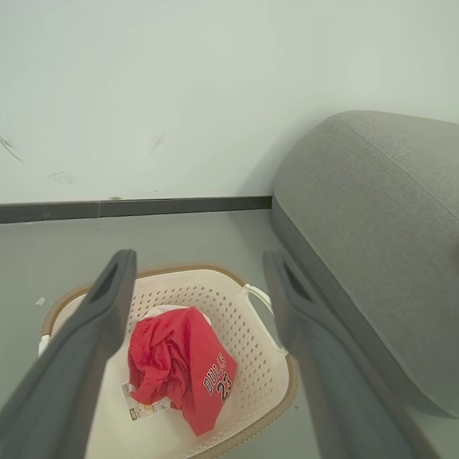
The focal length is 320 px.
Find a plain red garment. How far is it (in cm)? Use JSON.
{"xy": [183, 368], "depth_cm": 42.7}
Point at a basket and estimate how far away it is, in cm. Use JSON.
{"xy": [201, 285], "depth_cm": 49.6}
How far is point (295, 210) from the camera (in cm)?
68.8
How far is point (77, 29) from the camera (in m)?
0.424
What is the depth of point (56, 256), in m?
0.588
